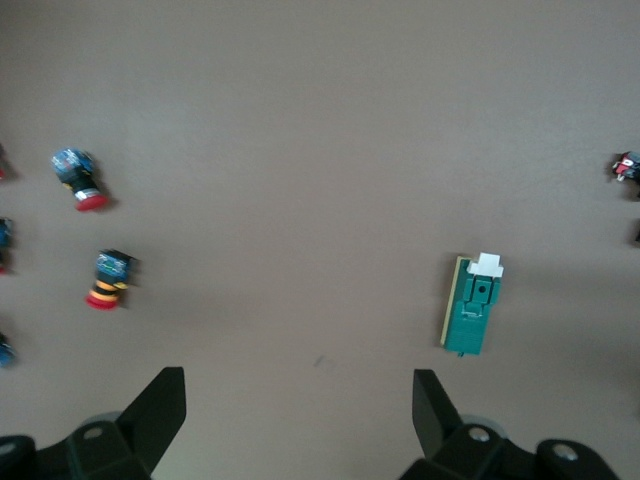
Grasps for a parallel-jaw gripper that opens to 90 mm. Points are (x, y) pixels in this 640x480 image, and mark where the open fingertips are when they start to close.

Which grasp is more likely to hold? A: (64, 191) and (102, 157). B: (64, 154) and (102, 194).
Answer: A

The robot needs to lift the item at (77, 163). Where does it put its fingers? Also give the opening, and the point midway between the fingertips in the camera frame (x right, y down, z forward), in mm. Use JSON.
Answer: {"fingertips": [[66, 188], [101, 172]], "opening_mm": 54, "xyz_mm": [-317, -84, 509]}

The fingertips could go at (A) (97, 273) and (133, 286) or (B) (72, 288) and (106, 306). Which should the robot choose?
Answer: A

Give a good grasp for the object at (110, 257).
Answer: [[94, 278], [132, 289]]

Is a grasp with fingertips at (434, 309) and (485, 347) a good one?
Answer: Yes

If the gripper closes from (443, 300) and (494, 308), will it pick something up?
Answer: Yes

